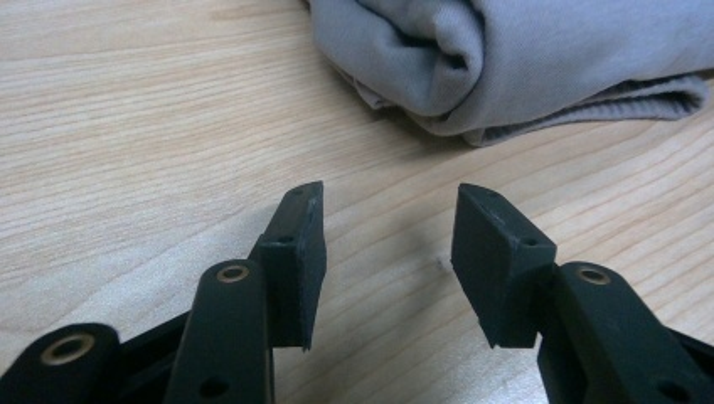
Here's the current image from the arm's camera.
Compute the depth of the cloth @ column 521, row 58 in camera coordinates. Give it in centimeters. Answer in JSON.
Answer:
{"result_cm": 9.2}
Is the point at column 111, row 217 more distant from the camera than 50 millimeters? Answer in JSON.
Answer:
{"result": true}
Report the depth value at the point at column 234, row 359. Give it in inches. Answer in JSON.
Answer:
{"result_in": 2.0}
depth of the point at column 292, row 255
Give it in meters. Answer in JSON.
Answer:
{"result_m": 0.070}
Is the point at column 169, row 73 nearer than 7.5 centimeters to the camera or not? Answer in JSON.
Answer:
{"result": false}
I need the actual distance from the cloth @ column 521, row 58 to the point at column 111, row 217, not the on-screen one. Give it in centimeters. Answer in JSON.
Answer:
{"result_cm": 12.4}
